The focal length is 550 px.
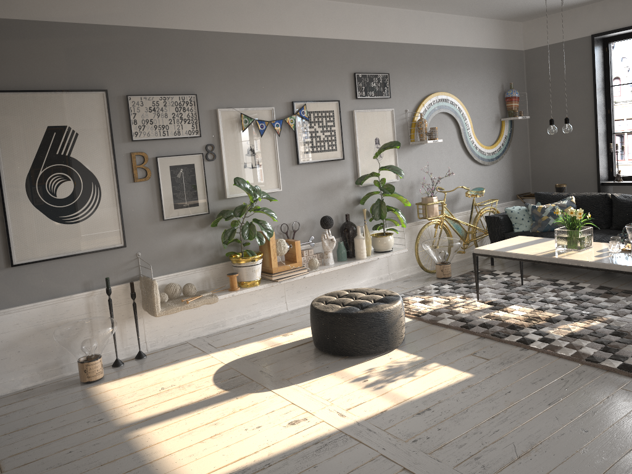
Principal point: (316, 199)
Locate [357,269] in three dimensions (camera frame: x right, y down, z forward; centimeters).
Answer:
(44, 74, 580)

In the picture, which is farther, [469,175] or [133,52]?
[469,175]

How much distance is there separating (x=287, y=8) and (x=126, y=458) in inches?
158

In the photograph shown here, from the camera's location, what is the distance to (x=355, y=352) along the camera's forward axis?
3917 mm

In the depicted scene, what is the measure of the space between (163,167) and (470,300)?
2962 millimetres

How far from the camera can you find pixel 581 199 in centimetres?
599

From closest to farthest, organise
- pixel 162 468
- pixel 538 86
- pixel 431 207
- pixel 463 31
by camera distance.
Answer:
pixel 162 468
pixel 431 207
pixel 463 31
pixel 538 86

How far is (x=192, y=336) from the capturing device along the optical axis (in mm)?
4693

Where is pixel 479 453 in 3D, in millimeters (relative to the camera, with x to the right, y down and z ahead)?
(785, 1220, 2626)

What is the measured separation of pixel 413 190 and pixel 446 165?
635 mm

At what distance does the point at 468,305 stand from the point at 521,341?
38.0 inches

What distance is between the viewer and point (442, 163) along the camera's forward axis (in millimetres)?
6565

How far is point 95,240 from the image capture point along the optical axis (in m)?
4.20

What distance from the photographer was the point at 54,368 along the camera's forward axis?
13.3 ft

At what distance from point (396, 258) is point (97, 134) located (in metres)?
3.44

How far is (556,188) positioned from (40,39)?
19.6ft

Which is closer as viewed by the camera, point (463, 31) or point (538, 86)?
point (463, 31)

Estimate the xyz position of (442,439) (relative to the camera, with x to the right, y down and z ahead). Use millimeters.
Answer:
(644, 1219, 2772)

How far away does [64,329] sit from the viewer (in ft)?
12.5

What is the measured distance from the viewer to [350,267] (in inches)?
226

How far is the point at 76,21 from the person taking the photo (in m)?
4.10

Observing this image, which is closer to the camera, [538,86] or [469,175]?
[469,175]

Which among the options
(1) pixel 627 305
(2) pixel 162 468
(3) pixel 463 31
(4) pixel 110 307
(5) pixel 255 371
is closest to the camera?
(2) pixel 162 468
